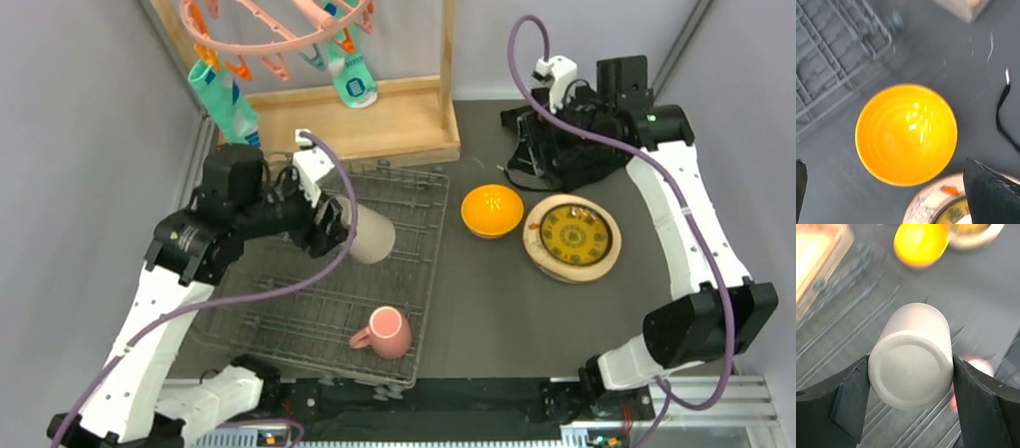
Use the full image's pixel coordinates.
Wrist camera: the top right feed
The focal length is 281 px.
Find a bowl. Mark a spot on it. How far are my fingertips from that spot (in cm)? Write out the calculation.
Where the fingertips would meet: at (884, 166), depth ~ 14.9 cm
Bowl: at (906, 135), depth ~ 38.4 cm
Forward = object depth - fingertip depth = 38.4 - 14.9 = 23.5 cm
Right of the fingertips ~ 2.4 cm
Down from the fingertips ~ -1.0 cm
Total distance = sqrt(forward**2 + right**2 + down**2) = sqrt(23.5**2 + 2.4**2 + (-1.0)**2) = 23.6 cm
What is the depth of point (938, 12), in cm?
42.8
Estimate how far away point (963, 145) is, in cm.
40.9
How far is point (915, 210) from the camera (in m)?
0.384
